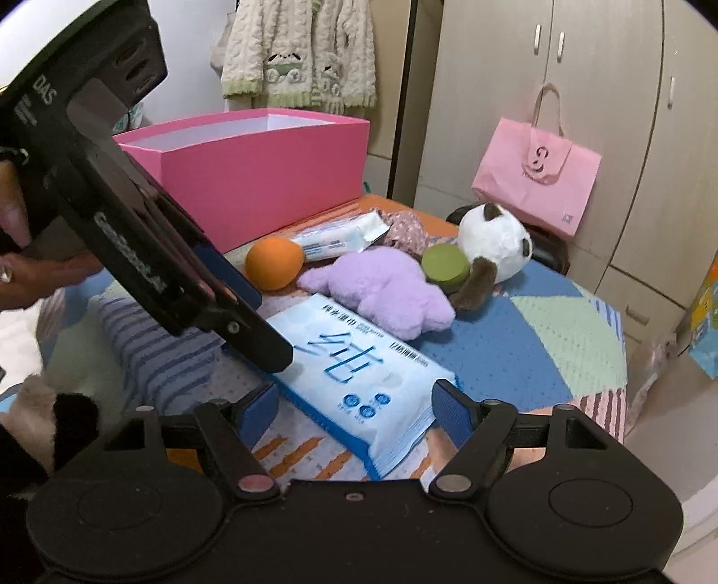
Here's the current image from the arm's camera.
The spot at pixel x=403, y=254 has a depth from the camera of 257 millimetres.
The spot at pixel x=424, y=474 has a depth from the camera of 151 millimetres.
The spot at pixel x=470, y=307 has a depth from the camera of 236 millimetres.
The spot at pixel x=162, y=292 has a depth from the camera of 95 millimetres.
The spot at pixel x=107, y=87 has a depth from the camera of 98 millimetres.
